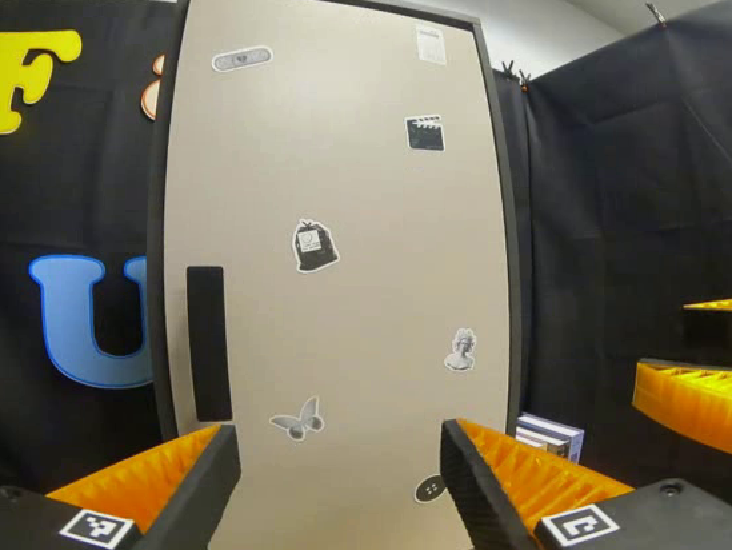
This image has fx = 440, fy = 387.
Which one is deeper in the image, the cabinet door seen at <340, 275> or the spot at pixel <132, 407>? the spot at pixel <132, 407>
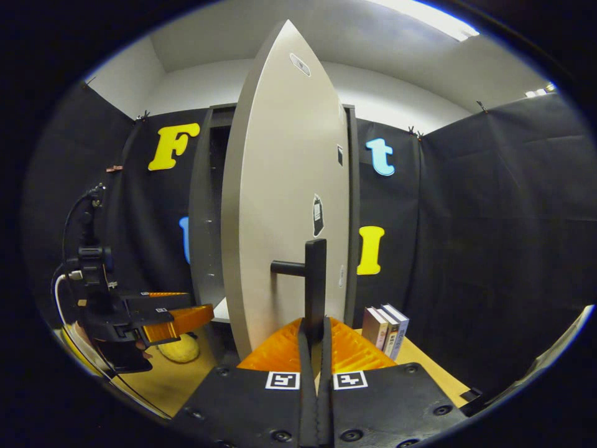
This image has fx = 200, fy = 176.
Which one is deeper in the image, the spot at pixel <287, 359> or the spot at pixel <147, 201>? the spot at pixel <147, 201>
